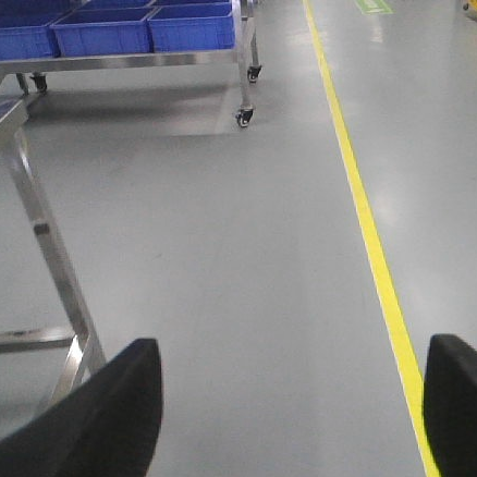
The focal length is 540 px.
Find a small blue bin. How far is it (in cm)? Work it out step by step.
Position in the image: (204, 26)
Edge pixels: (151, 30), (233, 25)
Size in pixels = √((233 - 151)² + (30 - 25)²) = 82 px
Physical size ≈ 41.5 cm
Depth = focal length × physical size / size in pixels = 540 × 41.5 / 82 = 273.3 cm
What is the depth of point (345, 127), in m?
2.79
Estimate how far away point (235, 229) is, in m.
2.04
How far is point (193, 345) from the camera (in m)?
1.54
